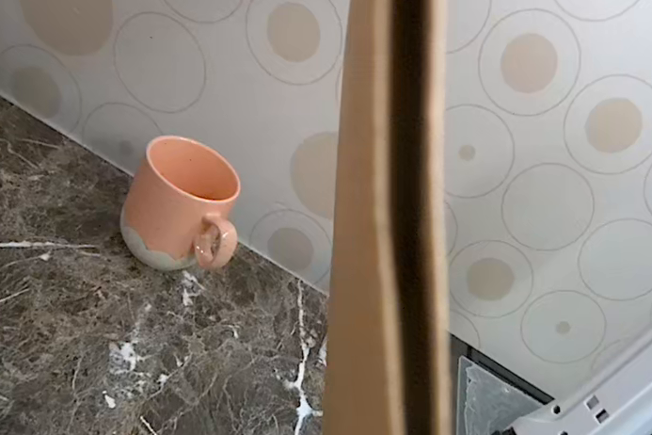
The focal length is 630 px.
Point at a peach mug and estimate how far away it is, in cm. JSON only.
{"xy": [183, 201], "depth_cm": 55.7}
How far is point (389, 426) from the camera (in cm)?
7.1
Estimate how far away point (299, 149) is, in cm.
72.6
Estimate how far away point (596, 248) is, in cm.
74.0
